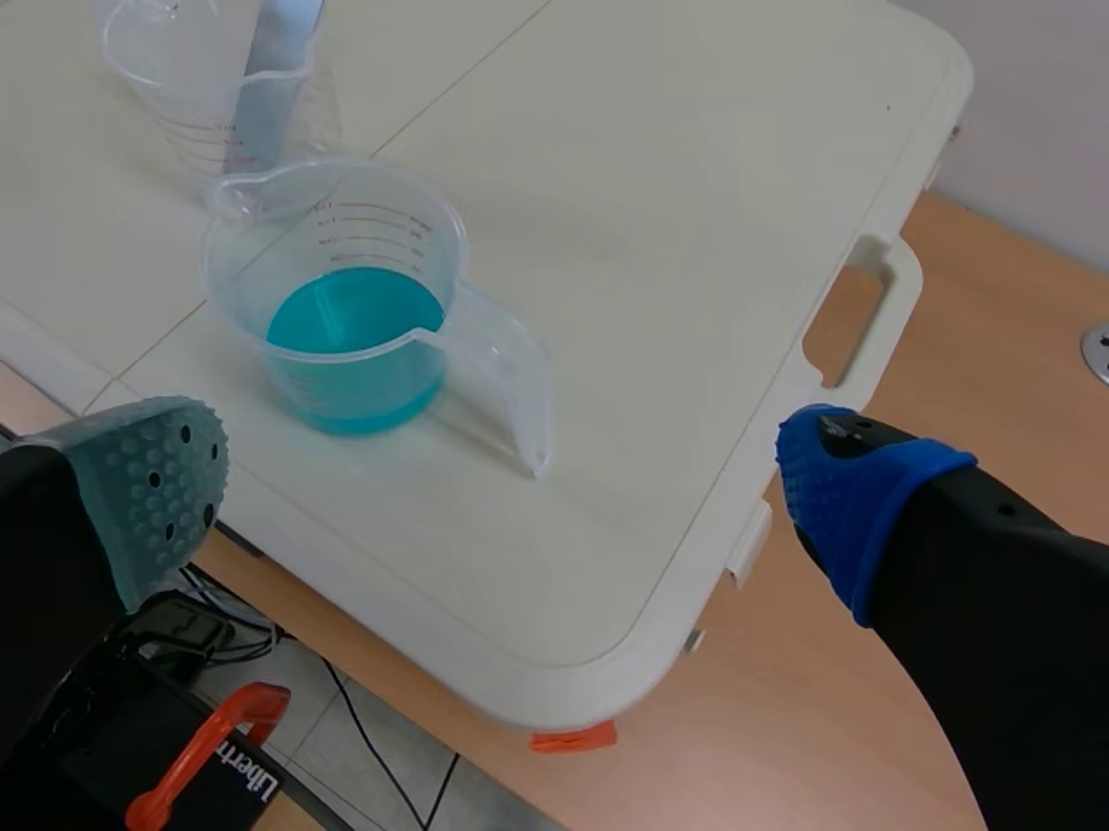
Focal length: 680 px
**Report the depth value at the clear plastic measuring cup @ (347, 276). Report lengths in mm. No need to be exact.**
308

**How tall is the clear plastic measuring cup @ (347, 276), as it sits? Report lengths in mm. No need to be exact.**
86

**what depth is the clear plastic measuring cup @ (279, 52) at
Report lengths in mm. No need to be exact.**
309

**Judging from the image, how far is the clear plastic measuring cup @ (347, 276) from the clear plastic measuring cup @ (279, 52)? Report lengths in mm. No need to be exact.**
109

